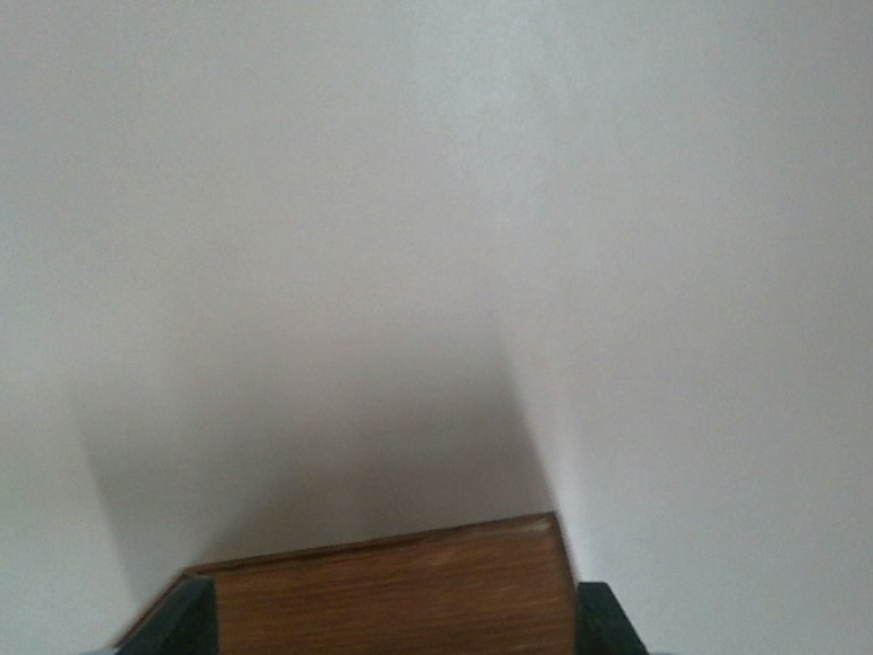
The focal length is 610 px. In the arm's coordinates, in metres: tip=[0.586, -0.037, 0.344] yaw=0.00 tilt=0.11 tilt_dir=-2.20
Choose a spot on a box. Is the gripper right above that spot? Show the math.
Box: at (380, 602)
Going straight down, the gripper lands at: (449, 379)
Gap right in the picture ≈ -0.049 m
Gap up in the picture ≈ -0.145 m
Picture right, in the arm's axes = (cos(yaw), sin(yaw)) = (cos(0.00), sin(0.00)) = (1.000, 0.000)
Picture up, in the arm's axes = (-sin(yaw), cos(yaw)) = (0.000, 1.000)
Move = gap right * picture right + gap up * picture up = -0.049 * (1.000, 0.000) + (-0.145) * (0.000, 1.000) = (-0.049, -0.145) m
Target = tip + move = (0.586, -0.037) + (-0.049, -0.145) = (0.537, -0.182) m
Distance to move = sqrt((-0.049)^2 + (-0.145)^2) = 0.153 m
Lined up (within 0.02 m)? 0.153 >= 0.02, so no
